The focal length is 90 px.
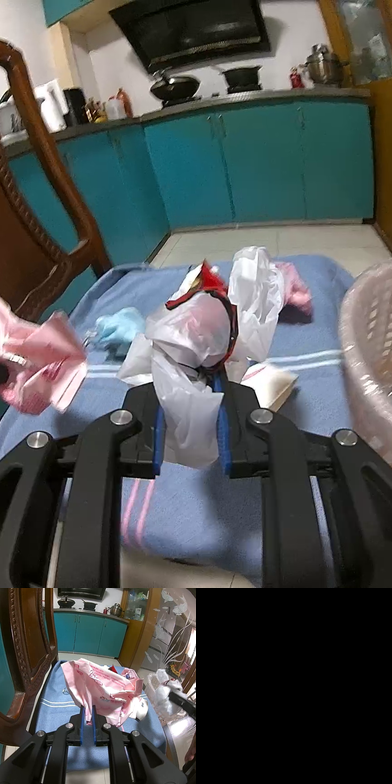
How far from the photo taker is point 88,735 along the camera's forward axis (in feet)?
0.655

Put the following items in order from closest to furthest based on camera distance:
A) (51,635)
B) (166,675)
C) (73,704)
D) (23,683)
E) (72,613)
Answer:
(23,683), (166,675), (73,704), (51,635), (72,613)

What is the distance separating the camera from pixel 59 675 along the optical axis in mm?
343

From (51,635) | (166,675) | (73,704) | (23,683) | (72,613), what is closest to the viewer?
(23,683)

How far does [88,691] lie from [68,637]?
4.869 feet

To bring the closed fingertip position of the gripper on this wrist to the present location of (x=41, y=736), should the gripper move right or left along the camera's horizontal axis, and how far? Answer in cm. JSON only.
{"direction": "left", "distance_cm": 2.7}

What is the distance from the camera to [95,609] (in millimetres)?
1368

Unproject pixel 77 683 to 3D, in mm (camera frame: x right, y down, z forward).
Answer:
(-24, -3, 109)

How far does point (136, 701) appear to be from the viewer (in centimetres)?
15.3

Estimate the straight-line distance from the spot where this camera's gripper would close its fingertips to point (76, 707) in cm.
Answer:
13.4

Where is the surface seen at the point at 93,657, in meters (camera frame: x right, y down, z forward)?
(-0.066, -0.497, 1.554)

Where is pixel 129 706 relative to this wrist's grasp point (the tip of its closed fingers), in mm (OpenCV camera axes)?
(67, -2, 14)

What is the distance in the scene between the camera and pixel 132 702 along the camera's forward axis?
0.487ft

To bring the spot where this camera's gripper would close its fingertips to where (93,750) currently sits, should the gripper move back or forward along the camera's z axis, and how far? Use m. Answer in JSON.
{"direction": "forward", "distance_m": 0.043}

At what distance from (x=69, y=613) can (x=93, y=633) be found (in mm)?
512

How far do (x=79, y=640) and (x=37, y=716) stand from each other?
143.2 cm

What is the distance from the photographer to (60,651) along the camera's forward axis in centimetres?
141.4

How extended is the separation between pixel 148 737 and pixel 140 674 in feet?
3.326

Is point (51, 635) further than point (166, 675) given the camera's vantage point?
Yes

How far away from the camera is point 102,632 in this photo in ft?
4.356

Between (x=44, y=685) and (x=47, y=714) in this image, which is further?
(x=44, y=685)

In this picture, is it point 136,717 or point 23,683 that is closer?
point 23,683

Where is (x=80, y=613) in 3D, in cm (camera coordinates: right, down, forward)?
(-22.7, -108.8, 105.5)

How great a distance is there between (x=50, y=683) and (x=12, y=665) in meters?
0.177

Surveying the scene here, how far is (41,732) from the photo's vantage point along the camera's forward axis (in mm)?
57

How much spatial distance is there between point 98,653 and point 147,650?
876 millimetres

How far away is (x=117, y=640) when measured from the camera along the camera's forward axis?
1.447 metres
